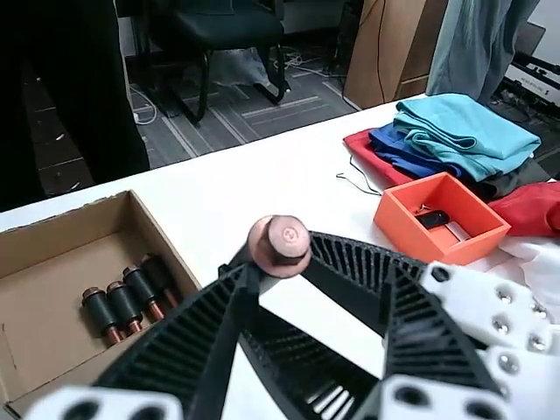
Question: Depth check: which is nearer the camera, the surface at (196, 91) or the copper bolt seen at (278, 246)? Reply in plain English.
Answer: Depth-wise, of the surface at (196, 91) and the copper bolt seen at (278, 246), the nearer is the copper bolt seen at (278, 246).

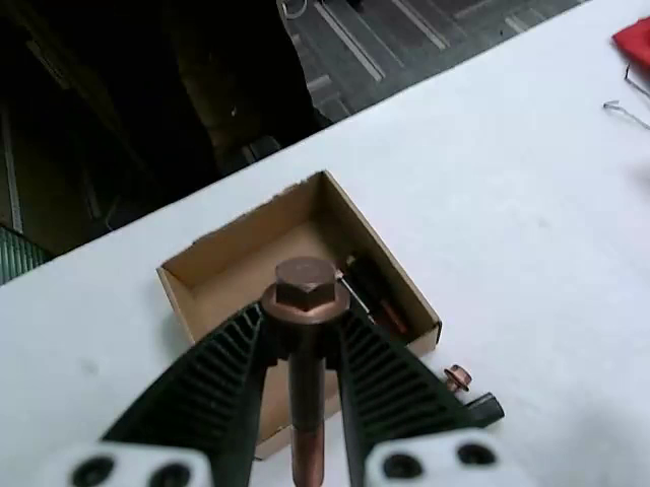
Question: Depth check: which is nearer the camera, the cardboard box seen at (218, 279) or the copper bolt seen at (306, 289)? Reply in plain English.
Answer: Depth-wise, of the cardboard box seen at (218, 279) and the copper bolt seen at (306, 289), the nearer is the copper bolt.

